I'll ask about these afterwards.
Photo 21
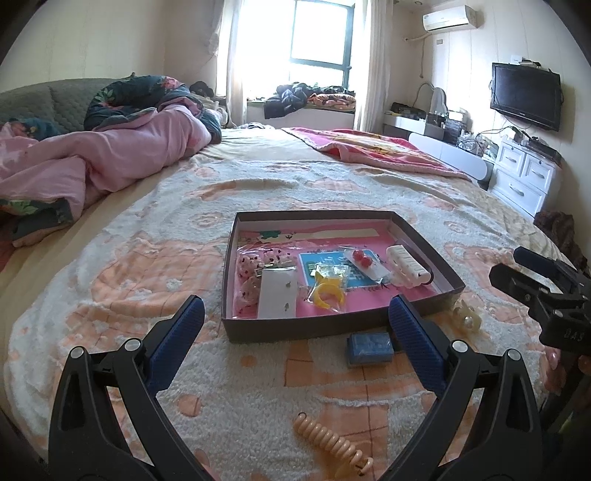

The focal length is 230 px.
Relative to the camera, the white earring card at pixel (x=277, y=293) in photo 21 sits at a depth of 24.1 centimeters.
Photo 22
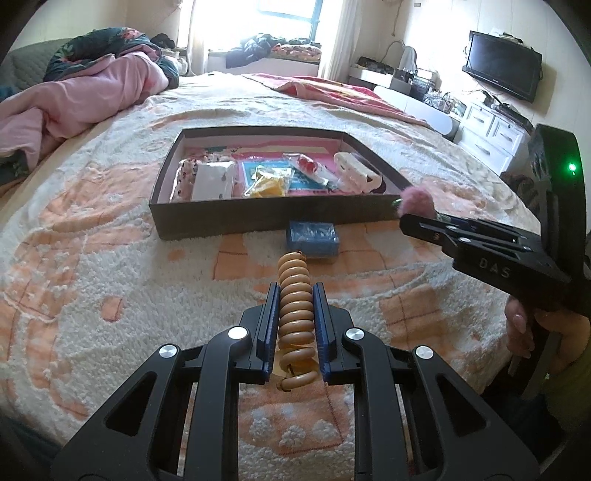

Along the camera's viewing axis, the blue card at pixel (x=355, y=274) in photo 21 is 30.9 centimeters out.
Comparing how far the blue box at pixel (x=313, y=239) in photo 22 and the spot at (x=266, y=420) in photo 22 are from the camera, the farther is the blue box at pixel (x=313, y=239) in photo 22.
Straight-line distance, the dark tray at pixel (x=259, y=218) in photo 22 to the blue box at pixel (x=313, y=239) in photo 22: 5.4 centimeters.
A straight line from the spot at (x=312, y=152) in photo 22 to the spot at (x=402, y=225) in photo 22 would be 25.7 centimeters long.
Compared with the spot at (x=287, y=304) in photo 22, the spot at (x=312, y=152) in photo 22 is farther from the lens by 28.1 centimeters.
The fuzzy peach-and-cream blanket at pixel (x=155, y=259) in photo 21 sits 31.7 centimeters from the camera.
